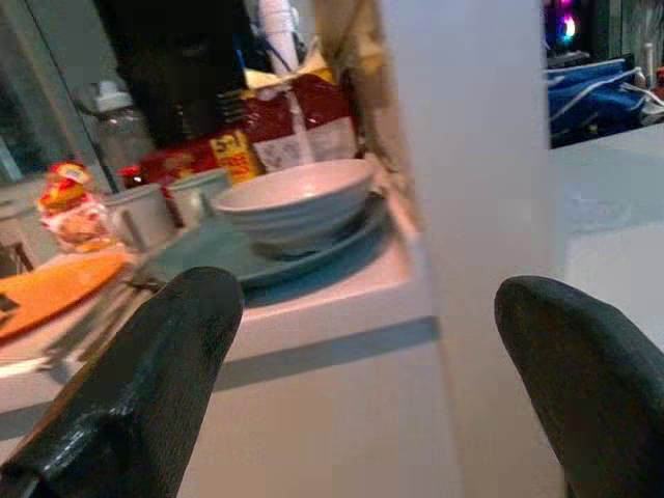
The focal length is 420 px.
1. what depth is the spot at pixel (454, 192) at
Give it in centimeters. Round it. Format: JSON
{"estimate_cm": 29}
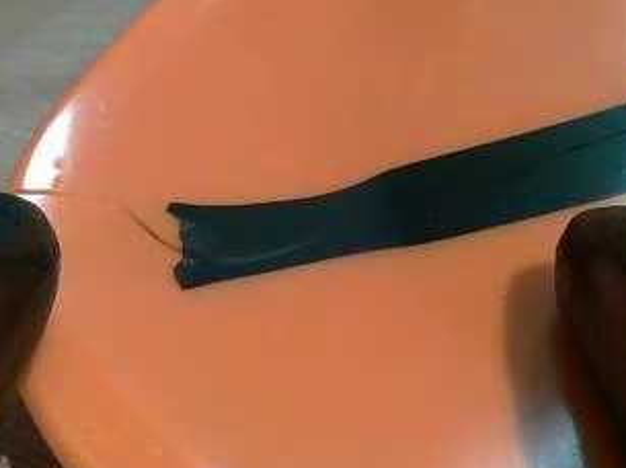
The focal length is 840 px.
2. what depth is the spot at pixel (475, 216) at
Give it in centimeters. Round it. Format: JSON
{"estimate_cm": 12}
